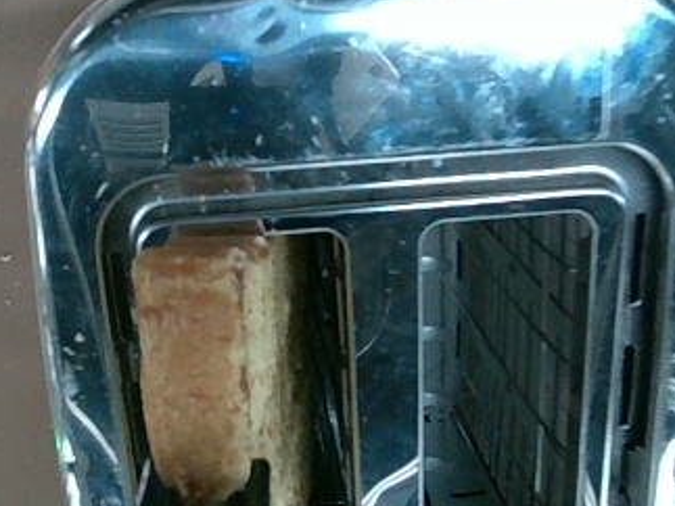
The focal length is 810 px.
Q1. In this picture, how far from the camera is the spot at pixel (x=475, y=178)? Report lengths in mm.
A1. roughly 164 millimetres

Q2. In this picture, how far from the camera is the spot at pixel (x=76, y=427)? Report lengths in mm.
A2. roughly 178 millimetres

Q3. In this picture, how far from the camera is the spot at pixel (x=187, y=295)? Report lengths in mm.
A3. roughly 139 millimetres

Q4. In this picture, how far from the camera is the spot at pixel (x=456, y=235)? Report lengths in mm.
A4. roughly 288 millimetres

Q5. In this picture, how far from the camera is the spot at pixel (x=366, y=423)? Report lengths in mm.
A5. roughly 184 millimetres

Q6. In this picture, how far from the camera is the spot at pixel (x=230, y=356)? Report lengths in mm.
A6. roughly 141 millimetres

